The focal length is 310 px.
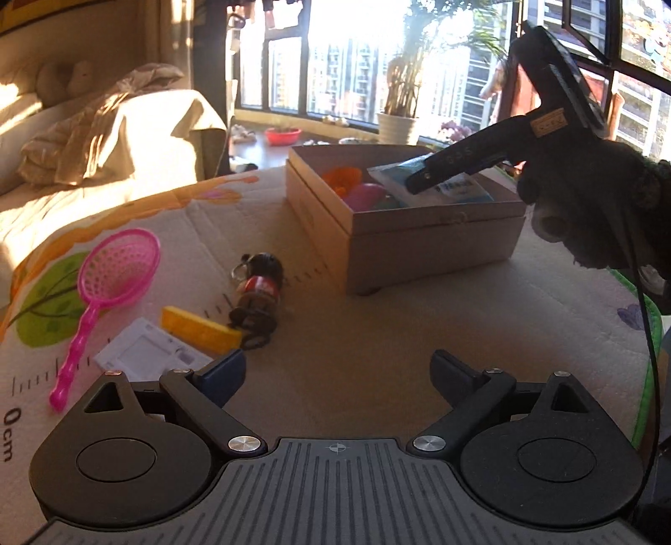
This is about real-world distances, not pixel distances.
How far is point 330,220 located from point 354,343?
0.099m

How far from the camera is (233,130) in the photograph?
309.3 centimetres

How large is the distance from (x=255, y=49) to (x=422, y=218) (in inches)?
158.50

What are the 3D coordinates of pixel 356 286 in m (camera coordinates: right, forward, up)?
(0.015, 0.243, -0.007)

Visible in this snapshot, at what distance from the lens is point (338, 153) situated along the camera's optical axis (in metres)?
0.374

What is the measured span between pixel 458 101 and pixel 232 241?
7.452ft

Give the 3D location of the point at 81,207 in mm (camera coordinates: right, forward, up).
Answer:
(-679, 614, 186)

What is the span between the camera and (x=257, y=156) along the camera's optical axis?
2.409m

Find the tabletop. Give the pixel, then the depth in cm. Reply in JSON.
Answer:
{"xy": [378, 336], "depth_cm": 21.5}

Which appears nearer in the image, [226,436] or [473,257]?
[226,436]

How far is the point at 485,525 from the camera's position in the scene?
1.39 inches

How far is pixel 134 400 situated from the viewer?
7.0 cm

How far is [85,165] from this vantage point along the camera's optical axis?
60.0 cm

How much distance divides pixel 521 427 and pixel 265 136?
3274 millimetres

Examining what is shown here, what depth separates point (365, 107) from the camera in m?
2.643

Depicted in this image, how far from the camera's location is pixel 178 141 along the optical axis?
763 mm

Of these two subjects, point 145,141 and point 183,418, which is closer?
point 183,418

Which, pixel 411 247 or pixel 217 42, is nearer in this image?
pixel 411 247
